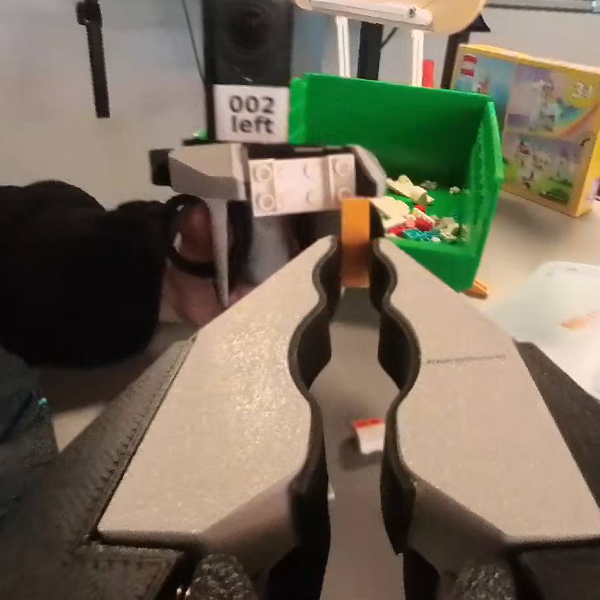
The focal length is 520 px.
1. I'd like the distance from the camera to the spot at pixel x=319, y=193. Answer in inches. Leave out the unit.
6.1
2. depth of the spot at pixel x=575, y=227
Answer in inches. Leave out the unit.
19.8
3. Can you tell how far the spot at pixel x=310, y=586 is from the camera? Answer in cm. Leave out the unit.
21.0
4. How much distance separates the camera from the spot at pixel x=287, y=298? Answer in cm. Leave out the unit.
10.9
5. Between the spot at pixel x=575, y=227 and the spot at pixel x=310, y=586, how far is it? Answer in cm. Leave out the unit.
44.6
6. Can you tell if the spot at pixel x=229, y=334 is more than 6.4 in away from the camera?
no
